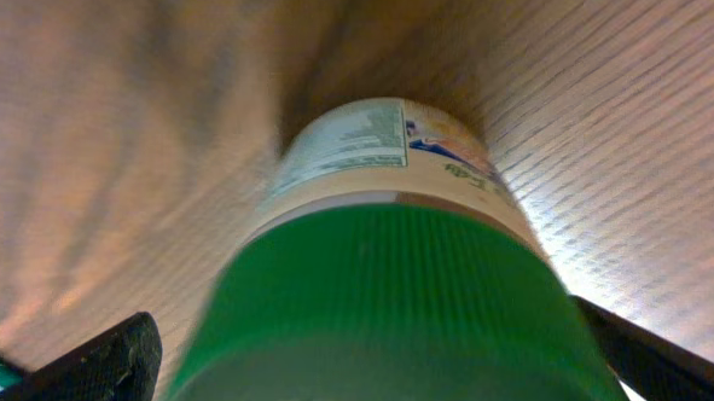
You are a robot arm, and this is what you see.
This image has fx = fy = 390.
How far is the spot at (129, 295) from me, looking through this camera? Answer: 15.6 cm.
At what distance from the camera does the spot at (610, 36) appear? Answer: 10.0 cm.
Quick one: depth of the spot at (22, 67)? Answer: 11.4 cm.
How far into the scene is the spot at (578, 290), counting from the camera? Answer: 13.8 cm.
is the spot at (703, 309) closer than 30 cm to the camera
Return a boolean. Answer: True
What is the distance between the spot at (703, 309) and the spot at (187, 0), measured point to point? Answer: 19.3 cm.
